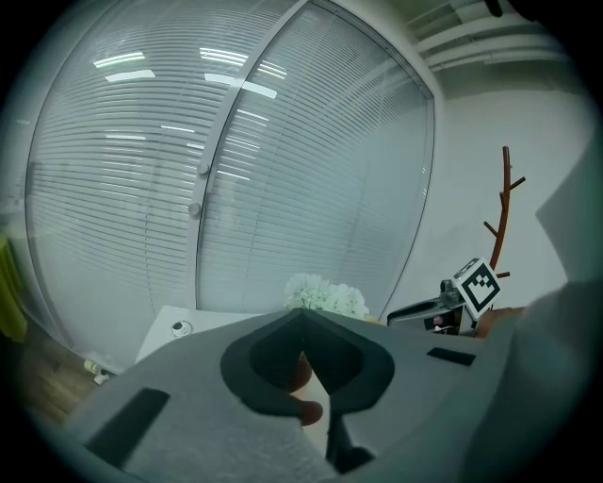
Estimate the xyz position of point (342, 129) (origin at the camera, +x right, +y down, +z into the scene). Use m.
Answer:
(0.144, -0.395, 0.426)

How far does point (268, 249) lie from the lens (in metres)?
0.454

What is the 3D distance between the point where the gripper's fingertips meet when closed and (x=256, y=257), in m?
0.371

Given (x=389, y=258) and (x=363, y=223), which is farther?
(x=389, y=258)

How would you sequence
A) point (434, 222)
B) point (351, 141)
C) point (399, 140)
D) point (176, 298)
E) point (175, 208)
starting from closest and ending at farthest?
point (175, 208) → point (176, 298) → point (351, 141) → point (399, 140) → point (434, 222)

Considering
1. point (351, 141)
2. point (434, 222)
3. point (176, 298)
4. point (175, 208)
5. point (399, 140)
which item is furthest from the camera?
point (434, 222)

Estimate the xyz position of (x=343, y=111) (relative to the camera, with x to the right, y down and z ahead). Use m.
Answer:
(0.150, -0.467, 0.405)

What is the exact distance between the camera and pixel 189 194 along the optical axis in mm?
316

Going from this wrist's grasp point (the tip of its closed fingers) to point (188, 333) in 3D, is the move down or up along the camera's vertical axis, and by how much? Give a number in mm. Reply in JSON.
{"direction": "down", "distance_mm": 228}

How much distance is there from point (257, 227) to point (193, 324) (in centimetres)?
38.2

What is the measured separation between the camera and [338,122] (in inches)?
16.25

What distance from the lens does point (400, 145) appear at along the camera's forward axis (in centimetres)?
54.6

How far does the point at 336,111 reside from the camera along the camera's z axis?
39.8 cm

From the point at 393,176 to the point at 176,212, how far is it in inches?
33.38

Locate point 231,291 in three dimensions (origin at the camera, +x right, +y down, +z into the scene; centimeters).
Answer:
(-24.5, 18.1, 44.5)

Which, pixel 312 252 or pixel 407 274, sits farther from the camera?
pixel 407 274

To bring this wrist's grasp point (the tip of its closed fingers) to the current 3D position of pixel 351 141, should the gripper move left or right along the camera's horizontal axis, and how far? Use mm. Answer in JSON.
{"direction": "right", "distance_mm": 176}

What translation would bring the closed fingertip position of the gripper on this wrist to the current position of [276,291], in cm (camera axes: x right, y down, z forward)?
(-10.5, 14.4, 40.2)

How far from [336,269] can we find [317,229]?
0.205m

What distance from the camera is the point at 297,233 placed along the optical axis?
0.476 metres

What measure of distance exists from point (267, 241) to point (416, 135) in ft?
3.251

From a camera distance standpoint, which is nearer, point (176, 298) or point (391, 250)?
point (176, 298)

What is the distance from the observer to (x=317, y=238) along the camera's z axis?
20.15 inches

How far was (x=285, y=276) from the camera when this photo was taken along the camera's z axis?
509mm

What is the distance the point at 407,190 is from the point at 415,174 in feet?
0.428

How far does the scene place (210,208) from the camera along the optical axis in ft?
1.162

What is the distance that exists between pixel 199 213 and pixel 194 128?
23.7 centimetres
